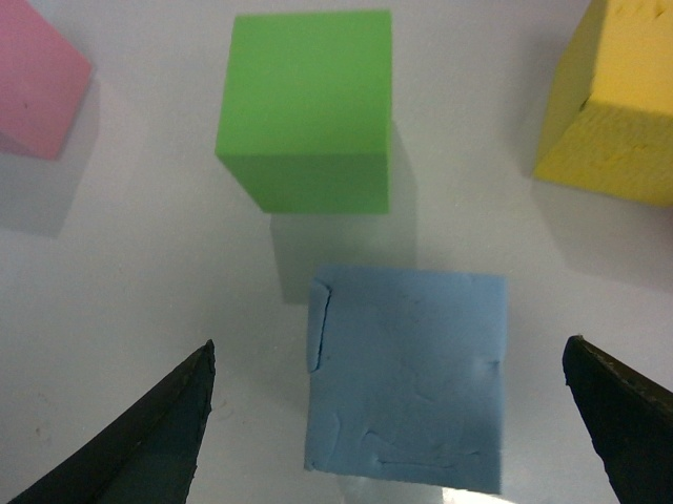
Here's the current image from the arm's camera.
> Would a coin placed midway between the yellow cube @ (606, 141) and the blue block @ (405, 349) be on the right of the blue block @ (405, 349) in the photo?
Yes
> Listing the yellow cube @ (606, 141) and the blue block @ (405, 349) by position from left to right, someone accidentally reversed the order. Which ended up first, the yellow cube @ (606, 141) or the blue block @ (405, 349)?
The yellow cube
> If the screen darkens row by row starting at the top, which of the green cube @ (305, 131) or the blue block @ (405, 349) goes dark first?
The green cube
